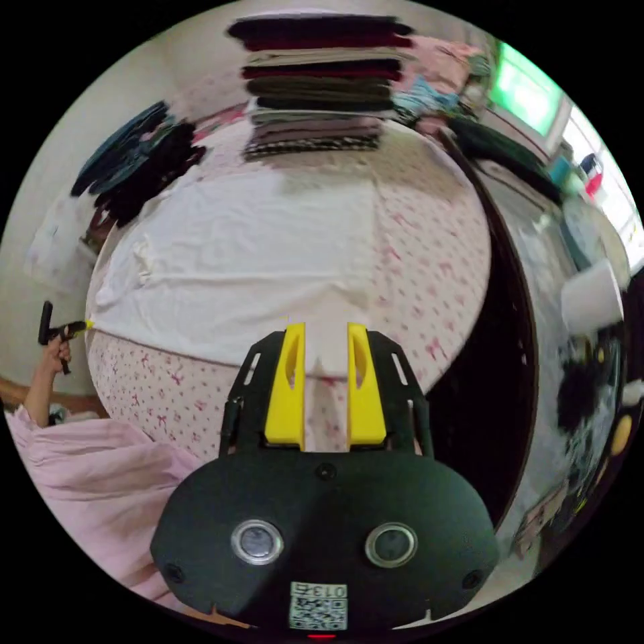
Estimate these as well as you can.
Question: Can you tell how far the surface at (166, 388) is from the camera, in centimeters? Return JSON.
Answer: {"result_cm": 26.5}

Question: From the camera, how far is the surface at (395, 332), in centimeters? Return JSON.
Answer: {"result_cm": 25.6}

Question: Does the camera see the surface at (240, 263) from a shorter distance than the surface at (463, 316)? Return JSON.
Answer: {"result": false}

